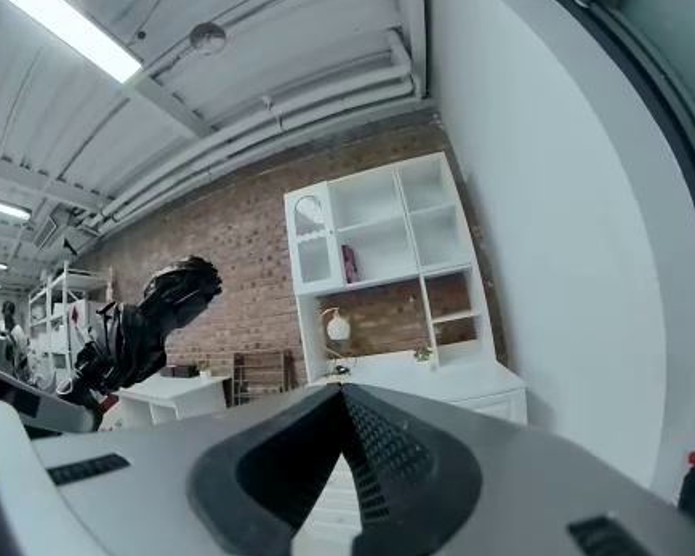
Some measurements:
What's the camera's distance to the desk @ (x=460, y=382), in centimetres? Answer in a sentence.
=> From the viewpoint of this photo, the desk @ (x=460, y=382) is 94.8 cm away.
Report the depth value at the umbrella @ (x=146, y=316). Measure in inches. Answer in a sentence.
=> The z-distance from the camera to the umbrella @ (x=146, y=316) is 9.2 in.
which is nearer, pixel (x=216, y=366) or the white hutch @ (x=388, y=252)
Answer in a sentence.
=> Of pixel (x=216, y=366) and the white hutch @ (x=388, y=252), the lower depth value goes to the white hutch @ (x=388, y=252).
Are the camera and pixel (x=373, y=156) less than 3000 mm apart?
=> yes
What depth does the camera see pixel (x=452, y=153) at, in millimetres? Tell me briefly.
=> Along the camera's viewing axis, pixel (x=452, y=153) is 1526 mm out.
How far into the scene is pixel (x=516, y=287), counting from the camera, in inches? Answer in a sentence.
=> From the viewpoint of this photo, pixel (x=516, y=287) is 41.2 in away.
